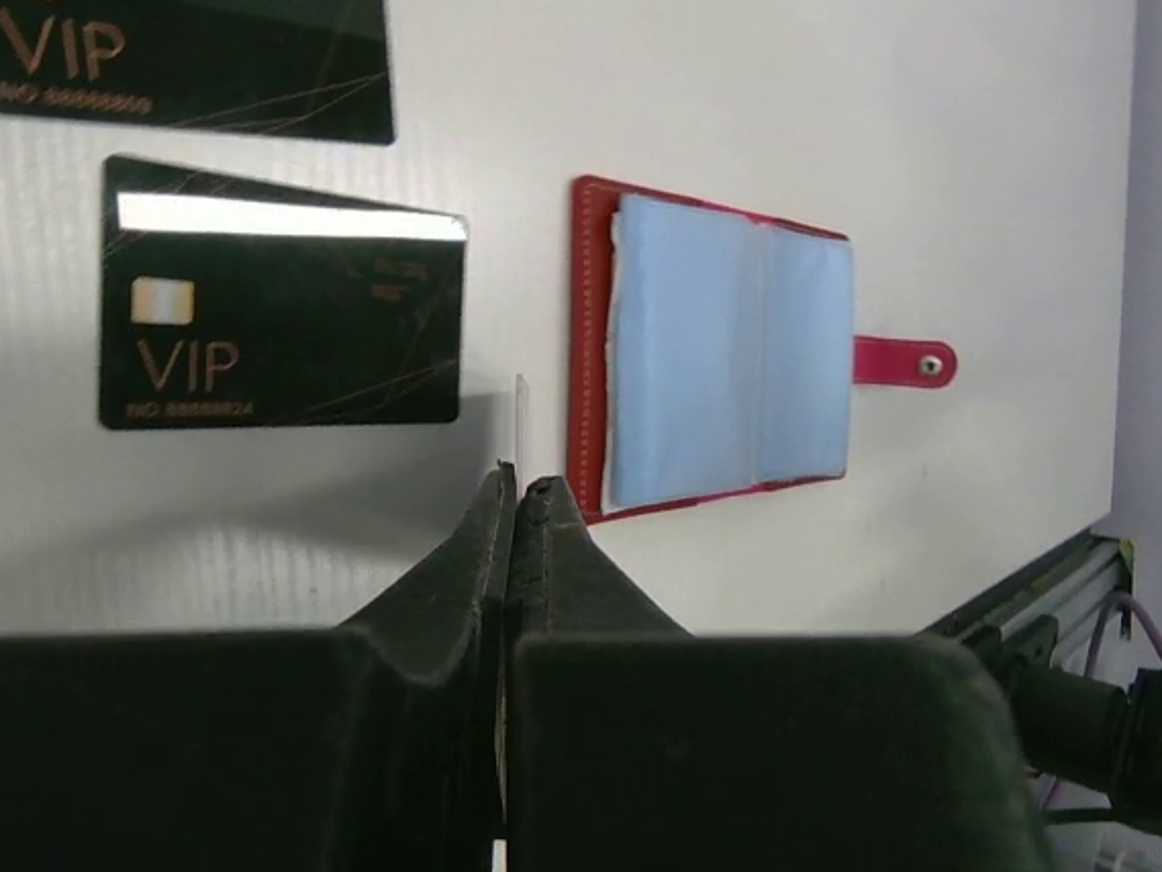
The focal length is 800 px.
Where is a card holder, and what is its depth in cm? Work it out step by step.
Position in the image: (717, 352)
Opposite edges: (761, 491), (765, 218)
Apparent span = sqrt((765 - 761)**2 + (491 - 218)**2) = 273 px
True span ~ 10.0 cm
Distance = focal length * true span / apparent span = 800 * 10.0 / 273 = 29.3 cm
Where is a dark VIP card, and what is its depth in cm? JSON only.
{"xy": [223, 13], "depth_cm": 16.4}
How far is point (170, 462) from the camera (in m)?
0.163
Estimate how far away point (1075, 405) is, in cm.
60.0
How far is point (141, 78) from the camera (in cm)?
15.4
